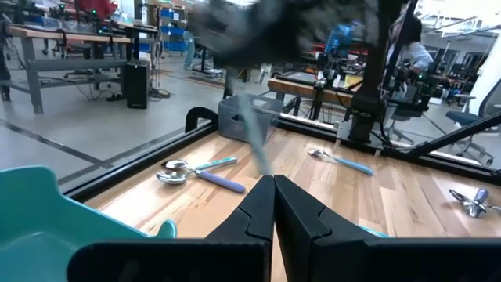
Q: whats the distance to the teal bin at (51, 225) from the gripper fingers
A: Approx. 0.302 meters.
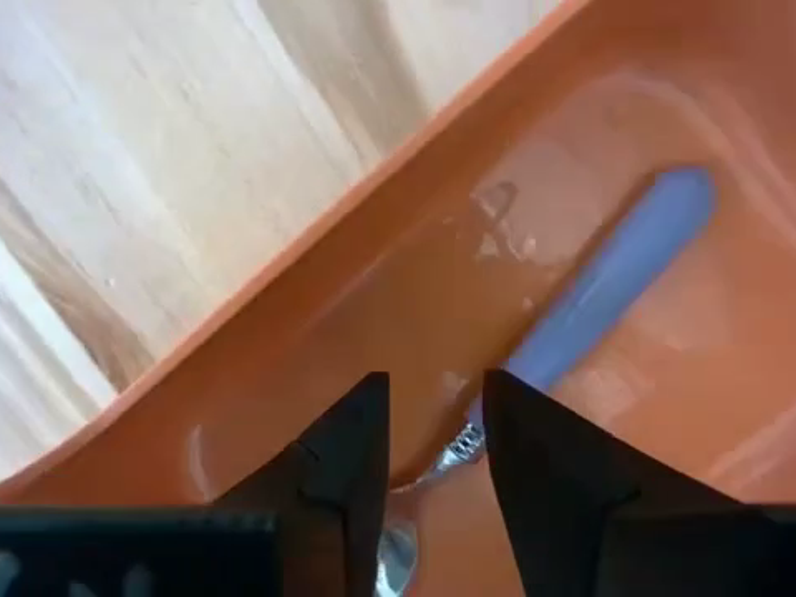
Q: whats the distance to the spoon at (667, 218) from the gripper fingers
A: Approx. 0.074 meters.
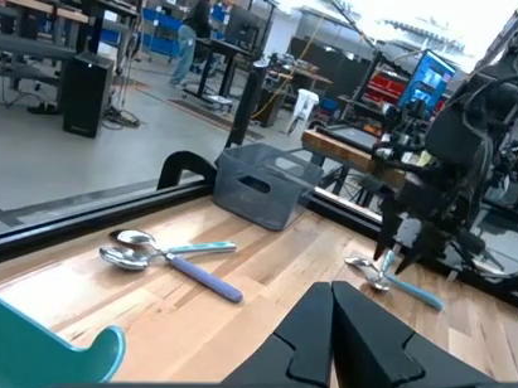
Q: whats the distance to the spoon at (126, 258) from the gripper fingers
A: Approx. 0.339 meters.
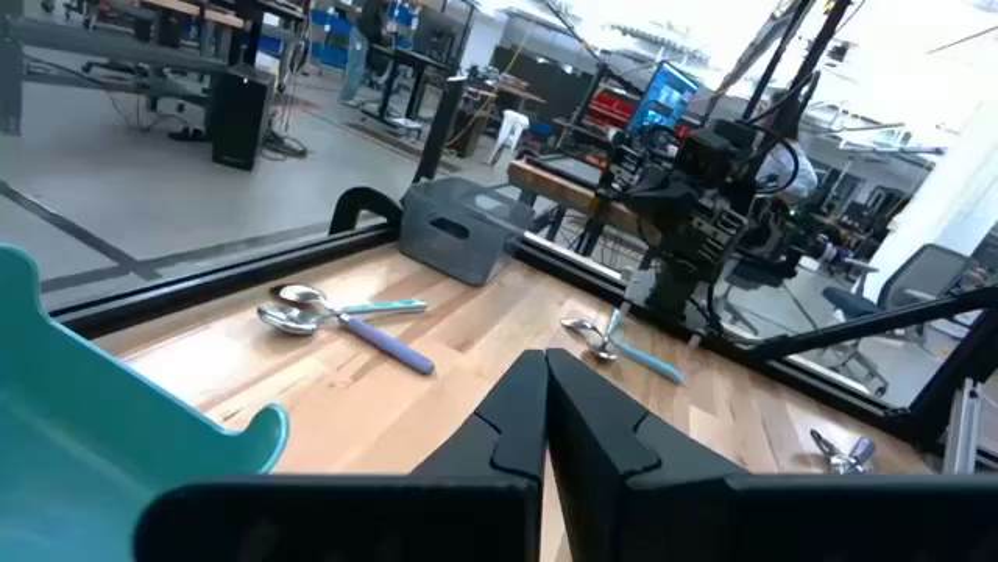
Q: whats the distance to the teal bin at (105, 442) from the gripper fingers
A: Approx. 0.260 meters.
